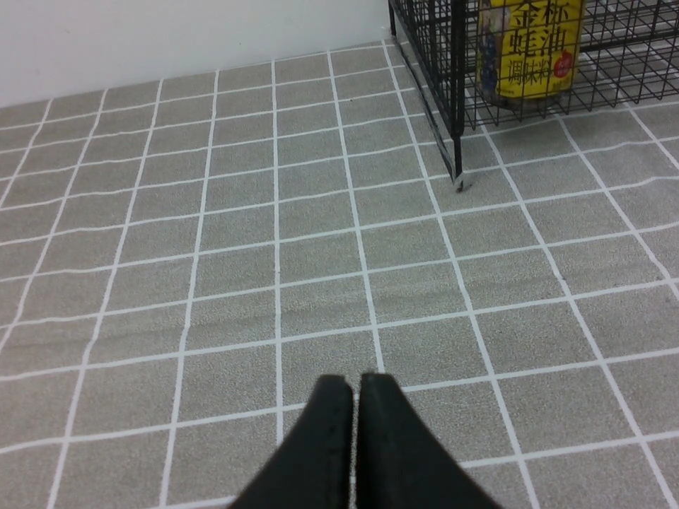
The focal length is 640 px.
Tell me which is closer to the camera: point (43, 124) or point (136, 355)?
point (136, 355)

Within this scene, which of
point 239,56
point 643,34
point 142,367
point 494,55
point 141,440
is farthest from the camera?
point 239,56

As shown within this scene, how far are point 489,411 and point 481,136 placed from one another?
21.2 cm

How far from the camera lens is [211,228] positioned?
385 mm

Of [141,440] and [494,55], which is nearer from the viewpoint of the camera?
[141,440]

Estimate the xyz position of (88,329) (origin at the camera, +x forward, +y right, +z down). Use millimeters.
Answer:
(332, -130, 39)

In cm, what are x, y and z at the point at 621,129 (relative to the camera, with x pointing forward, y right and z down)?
(40.7, 17.9, -7.9)

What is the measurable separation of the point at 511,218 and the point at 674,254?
0.08 meters

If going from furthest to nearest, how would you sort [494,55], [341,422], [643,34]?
1. [643,34]
2. [494,55]
3. [341,422]

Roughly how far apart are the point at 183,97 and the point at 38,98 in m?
0.14

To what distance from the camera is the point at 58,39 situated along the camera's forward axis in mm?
525

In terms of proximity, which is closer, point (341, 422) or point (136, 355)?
point (341, 422)

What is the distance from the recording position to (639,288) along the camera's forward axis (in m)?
0.31

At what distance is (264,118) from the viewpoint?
479 mm

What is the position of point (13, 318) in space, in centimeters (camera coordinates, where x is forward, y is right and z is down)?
(34.6, -17.6, 3.5)

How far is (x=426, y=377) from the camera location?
284 millimetres

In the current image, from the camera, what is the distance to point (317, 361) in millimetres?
298

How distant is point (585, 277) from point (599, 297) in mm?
14

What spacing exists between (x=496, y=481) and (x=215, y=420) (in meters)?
0.12

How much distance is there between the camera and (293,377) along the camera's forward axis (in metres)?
0.29

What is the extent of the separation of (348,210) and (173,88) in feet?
0.78

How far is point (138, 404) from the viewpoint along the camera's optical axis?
11.49 inches

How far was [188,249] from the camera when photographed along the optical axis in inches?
14.65
